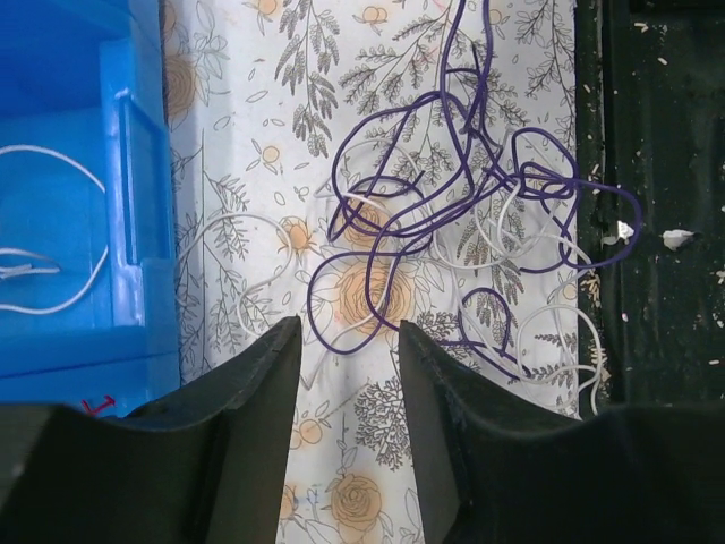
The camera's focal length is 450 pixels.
Give me the depth of the point at (316, 103). I need it in cm. Number only. -> 24.8
What is the distance between the camera and the point at (289, 326)? I need it in cm. Number only. -> 13.3
If I drew a straight line from the point at (649, 24) to the point at (95, 251), how long would it be? I need it in cm. Number only. -> 33.6
